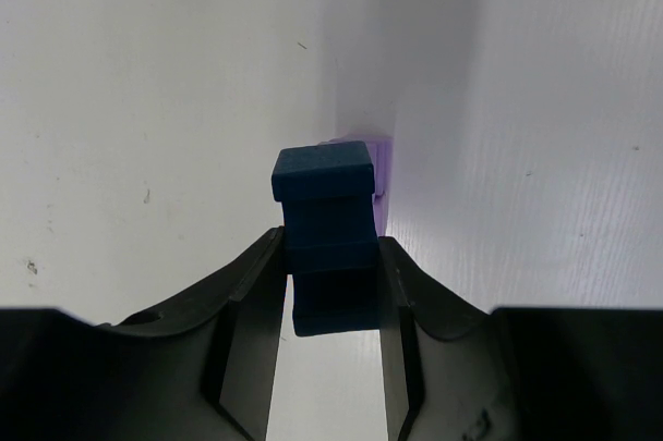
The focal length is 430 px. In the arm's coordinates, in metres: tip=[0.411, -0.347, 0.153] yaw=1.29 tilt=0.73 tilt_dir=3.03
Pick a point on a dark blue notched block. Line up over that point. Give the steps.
Dark blue notched block: at (323, 170)
Spot straight below the gripper: (331, 243)
Error right in the image ≈ 0.001 m
Error up in the image ≈ 0.027 m
Image right, in the arm's axes = (cos(yaw), sin(yaw)) = (cos(1.29), sin(1.29)) = (0.277, 0.961)
Image up, in the arm's axes = (-sin(yaw), cos(yaw)) = (-0.961, 0.277)
Move = error right × image right + error up × image up = 0.001 × (0.277, 0.961) + 0.027 × (-0.961, 0.277) = (-0.026, 0.008) m
Target = tip + move = (0.411, -0.347) + (-0.026, 0.008) = (0.385, -0.339) m
Distance to move = √((-0.026)² + 0.008²) = 0.027 m
Lined up to begin with (within 0.02 m)? 0.027 ≥ 0.02, so no
